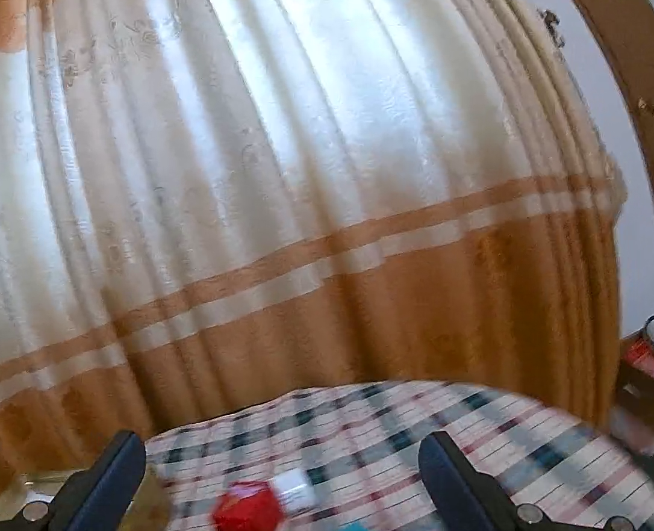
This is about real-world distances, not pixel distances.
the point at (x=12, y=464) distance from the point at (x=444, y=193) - 925 mm
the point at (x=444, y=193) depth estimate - 585 mm
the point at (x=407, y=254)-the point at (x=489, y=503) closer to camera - The point at (x=489, y=503)
